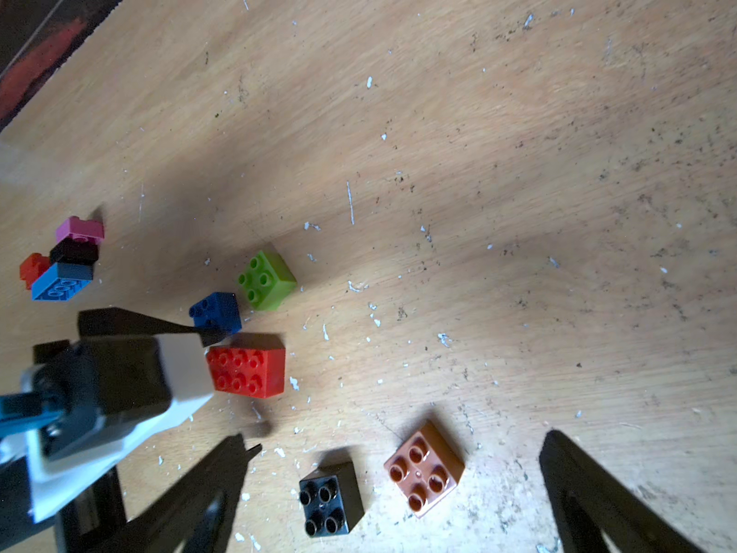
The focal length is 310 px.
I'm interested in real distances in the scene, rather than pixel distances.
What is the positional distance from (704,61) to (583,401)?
0.169 m

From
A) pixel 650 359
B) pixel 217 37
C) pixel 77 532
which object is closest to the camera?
pixel 650 359

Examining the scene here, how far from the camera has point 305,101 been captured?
0.866ft

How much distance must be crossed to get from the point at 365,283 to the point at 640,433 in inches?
6.54

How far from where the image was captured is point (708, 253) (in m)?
0.136

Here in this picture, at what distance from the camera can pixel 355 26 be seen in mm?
247

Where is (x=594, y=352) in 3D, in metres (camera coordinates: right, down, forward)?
(0.116, 0.036, 0.153)

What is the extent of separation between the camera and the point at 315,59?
0.263 metres

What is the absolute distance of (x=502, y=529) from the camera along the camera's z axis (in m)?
0.165

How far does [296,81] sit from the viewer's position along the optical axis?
271 millimetres

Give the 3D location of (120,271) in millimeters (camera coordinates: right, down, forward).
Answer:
(-283, -5, 370)

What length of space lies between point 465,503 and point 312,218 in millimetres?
205

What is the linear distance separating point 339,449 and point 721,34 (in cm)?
30.3

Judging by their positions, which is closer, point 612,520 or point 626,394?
point 612,520

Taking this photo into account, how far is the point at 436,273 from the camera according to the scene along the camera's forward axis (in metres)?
0.196

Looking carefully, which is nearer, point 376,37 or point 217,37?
point 376,37

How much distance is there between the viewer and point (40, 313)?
45.7 cm
